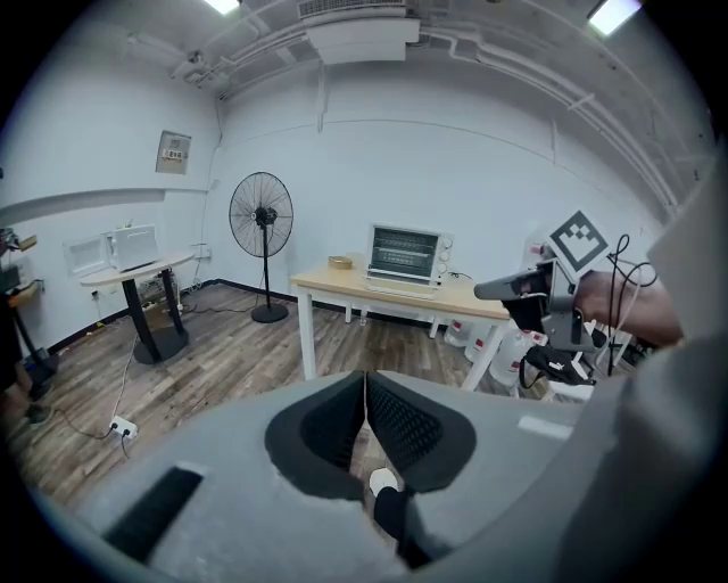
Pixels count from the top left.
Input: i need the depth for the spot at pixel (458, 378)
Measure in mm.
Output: 1188 millimetres.
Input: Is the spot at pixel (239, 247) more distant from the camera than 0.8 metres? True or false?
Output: true
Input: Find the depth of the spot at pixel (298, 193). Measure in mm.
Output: Approximately 1713 millimetres.
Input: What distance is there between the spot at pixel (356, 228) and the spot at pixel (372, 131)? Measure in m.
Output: Around 1.04 metres.
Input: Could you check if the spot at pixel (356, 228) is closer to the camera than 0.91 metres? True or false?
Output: false
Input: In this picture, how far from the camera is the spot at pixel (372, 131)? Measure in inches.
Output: Close to 54 inches.
